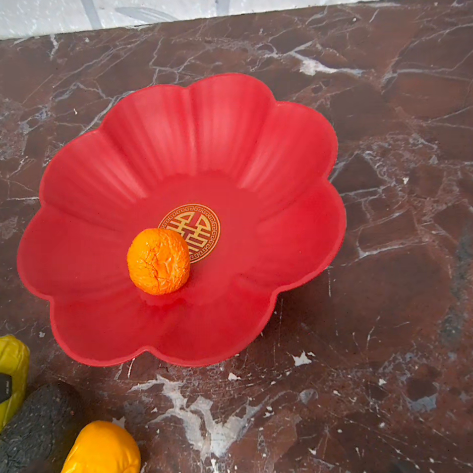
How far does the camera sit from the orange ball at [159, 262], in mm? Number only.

244

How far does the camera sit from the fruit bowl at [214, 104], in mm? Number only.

304

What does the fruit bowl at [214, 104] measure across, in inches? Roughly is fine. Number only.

10

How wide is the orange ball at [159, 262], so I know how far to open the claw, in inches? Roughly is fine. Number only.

2

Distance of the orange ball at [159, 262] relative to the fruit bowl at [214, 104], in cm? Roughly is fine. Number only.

16

